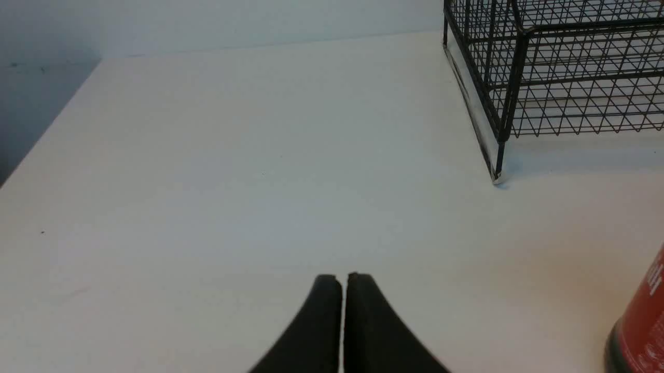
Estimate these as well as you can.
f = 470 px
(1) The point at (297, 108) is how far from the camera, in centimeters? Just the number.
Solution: 49.4
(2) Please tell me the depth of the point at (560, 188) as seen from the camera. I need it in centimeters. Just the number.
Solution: 36.3
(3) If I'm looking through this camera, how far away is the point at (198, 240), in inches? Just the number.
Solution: 14.1
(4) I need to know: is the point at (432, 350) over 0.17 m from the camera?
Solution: yep
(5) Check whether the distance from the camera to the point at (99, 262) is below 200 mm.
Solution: nope
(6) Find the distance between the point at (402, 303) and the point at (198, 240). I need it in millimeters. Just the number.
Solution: 163
